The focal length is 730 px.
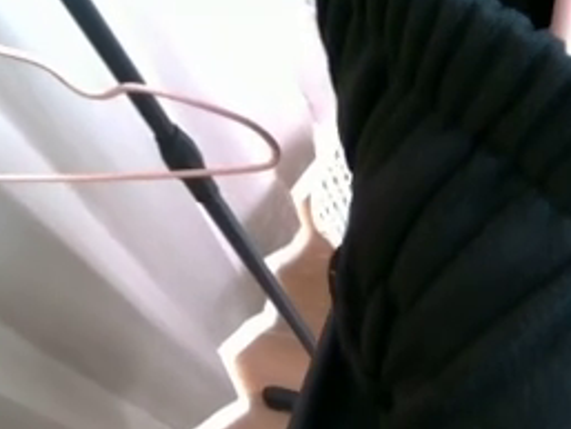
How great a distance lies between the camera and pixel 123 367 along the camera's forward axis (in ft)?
4.04

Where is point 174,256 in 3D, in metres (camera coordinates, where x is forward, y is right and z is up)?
(1.317, -0.189, -0.077)

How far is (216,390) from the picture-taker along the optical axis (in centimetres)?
145.4

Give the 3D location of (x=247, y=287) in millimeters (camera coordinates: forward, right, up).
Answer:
(1531, -72, -154)

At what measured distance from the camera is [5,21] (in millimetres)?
916

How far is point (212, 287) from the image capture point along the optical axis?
56.77 inches

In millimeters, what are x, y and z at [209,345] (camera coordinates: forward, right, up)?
(1460, -145, -262)

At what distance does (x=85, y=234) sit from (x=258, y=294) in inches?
22.00

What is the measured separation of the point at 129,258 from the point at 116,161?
0.16 metres

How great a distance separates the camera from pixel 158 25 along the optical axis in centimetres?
116.7

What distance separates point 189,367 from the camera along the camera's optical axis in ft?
4.48

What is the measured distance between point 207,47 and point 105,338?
20.26 inches

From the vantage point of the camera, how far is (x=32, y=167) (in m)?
0.98

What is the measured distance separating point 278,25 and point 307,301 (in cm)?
57.5

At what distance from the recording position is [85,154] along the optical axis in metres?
1.07

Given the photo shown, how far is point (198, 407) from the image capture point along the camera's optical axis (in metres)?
1.44
